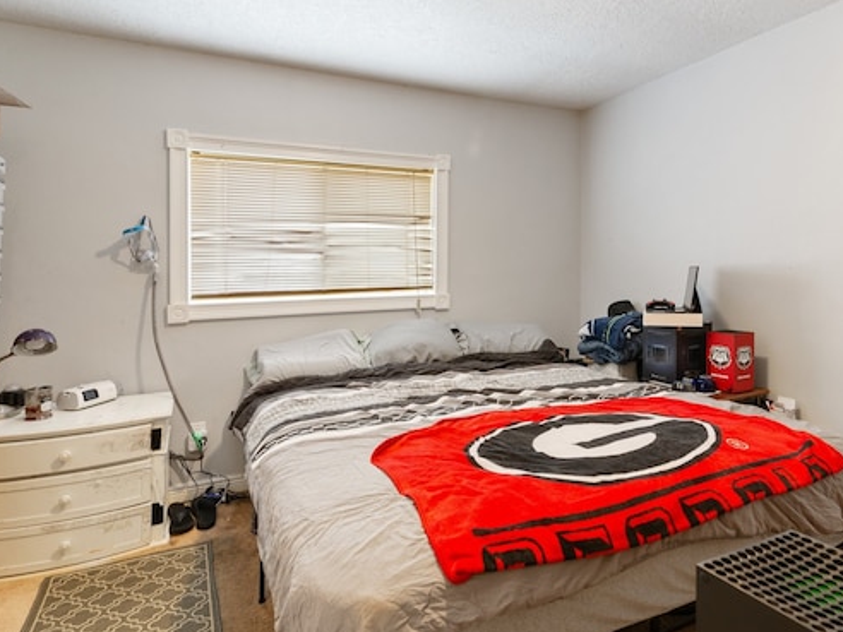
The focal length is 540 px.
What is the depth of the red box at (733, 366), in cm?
277.3
